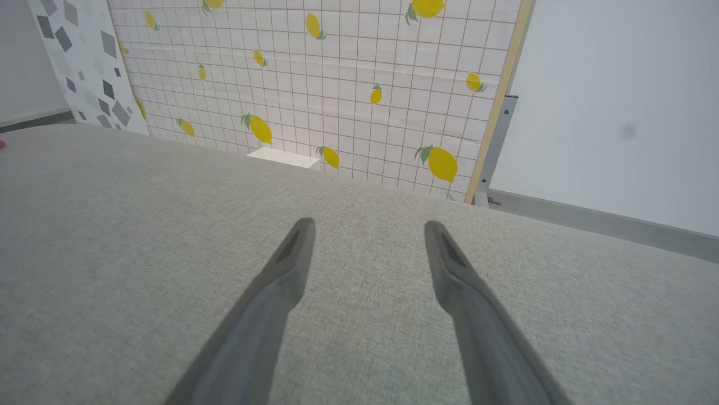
Can the camera see the lemon-print grid panel right now? Yes or no? yes
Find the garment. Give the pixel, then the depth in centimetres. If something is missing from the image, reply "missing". missing
Give the pixel coordinates of a white wall. If something is missing from the image, reply "missing". (617, 113)
Compute the norm of the vector from the spot at pixel (105, 145) to the spot at pixel (121, 325). around 31.5 cm
